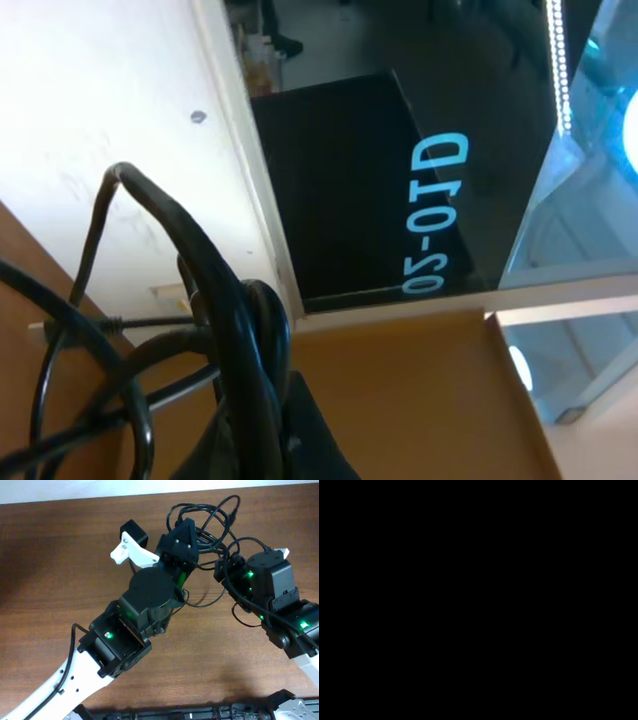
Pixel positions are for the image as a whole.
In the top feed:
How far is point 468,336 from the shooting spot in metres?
0.928

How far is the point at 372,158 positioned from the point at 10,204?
0.554 meters

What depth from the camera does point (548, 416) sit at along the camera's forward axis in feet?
5.927

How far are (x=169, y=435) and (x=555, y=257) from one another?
0.864 meters

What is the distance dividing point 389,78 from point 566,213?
0.454 meters

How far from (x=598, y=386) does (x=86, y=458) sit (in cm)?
161.3

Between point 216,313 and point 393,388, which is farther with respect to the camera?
point 393,388

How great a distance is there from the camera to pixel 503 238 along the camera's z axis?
85.2cm

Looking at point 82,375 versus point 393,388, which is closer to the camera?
point 82,375

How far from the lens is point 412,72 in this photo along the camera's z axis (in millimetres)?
575

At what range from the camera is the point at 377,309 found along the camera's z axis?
0.994 m

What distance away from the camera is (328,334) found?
3.162 ft

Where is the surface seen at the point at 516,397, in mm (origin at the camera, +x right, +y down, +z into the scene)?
(364, 293, 835)

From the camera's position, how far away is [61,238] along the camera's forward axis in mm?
664

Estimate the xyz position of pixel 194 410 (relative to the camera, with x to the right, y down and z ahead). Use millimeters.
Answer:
(-261, 355, 879)

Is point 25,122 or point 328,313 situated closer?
point 25,122

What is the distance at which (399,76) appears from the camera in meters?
0.578
